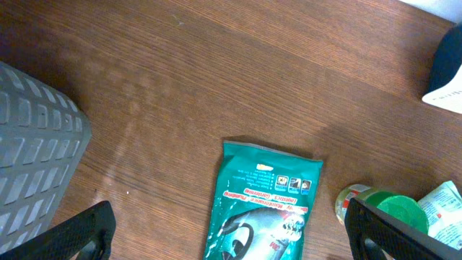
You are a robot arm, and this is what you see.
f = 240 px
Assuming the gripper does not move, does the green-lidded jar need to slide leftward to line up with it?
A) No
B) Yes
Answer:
B
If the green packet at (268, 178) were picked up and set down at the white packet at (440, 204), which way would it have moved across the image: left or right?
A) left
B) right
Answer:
B
